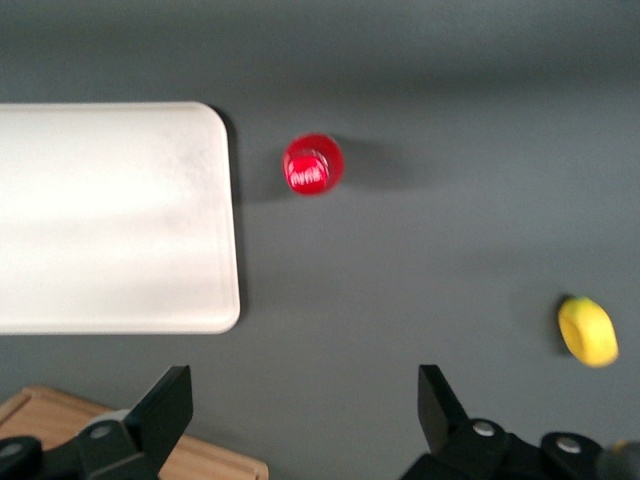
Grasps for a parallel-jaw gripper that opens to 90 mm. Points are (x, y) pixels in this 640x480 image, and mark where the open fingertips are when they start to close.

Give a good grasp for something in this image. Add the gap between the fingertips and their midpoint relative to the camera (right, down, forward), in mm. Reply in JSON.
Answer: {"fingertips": [[562, 361], [611, 303]], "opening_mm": 90, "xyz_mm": [314, 111, 458]}

